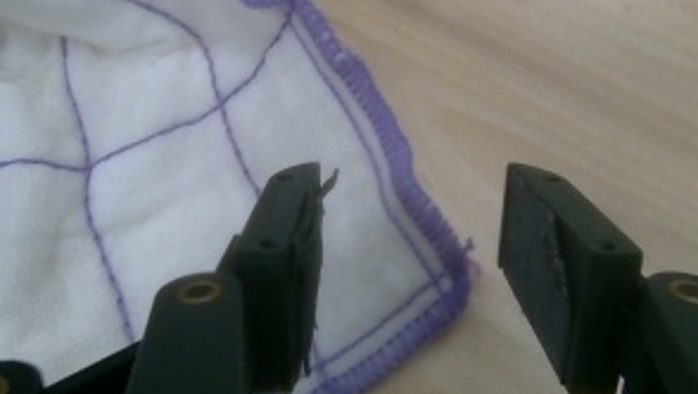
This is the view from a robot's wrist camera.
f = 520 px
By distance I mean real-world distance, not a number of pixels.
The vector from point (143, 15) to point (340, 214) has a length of 3.6 in.
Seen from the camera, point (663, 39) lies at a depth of 6.1 in.
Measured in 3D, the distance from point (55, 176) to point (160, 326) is 4.6 in.
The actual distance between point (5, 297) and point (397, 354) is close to 3.9 in.
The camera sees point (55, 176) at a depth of 6.1 in.
